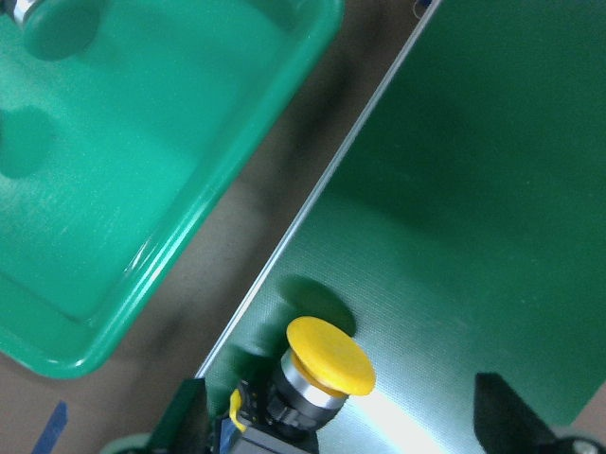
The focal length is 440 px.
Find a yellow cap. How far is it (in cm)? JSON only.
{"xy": [331, 357], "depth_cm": 16.9}
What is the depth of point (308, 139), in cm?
23.5
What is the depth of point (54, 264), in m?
0.241
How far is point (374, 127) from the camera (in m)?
0.169
